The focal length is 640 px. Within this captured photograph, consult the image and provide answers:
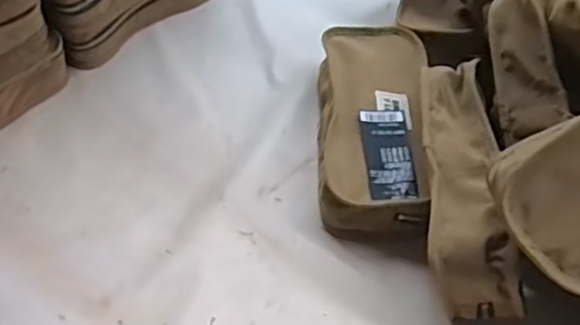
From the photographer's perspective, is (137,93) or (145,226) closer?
(145,226)

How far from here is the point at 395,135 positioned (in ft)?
1.586

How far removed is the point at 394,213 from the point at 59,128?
11.82 inches

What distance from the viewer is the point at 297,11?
636 mm

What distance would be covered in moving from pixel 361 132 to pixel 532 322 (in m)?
0.180

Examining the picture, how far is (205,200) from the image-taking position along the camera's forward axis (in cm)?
50.2

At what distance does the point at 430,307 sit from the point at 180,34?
1.172 feet

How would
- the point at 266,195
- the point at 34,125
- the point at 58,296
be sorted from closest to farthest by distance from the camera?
the point at 58,296 < the point at 266,195 < the point at 34,125

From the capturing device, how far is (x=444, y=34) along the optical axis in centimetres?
55.3

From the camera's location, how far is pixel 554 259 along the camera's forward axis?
13.73 inches

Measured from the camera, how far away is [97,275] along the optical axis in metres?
0.462

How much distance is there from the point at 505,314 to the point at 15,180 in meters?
0.390

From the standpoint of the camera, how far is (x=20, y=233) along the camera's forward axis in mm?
490

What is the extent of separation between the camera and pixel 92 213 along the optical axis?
500 millimetres

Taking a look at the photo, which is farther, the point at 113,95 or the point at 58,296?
the point at 113,95

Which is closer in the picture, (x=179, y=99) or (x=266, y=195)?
(x=266, y=195)

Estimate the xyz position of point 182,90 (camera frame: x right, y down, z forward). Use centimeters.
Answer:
(-9.8, -6.6, 57.4)

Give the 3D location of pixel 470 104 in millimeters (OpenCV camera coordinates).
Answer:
(133, -43, 468)

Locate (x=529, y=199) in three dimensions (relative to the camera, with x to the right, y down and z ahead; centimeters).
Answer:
(13.0, 2.0, 34.6)

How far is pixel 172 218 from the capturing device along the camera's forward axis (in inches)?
19.41

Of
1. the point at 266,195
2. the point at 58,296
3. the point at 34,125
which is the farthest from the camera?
the point at 34,125

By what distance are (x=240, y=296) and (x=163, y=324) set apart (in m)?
0.057

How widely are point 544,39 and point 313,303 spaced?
0.235 m
